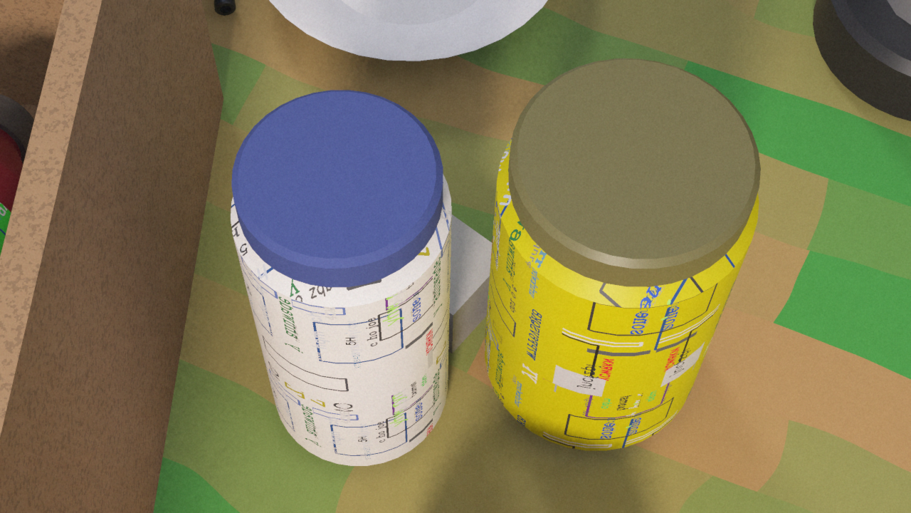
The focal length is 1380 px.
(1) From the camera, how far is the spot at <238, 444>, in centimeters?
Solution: It's about 50.9 centimetres away.
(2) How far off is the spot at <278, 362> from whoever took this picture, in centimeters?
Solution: The depth is 44.2 centimetres.
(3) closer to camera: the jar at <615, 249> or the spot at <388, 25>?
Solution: The jar at <615, 249> is closest.
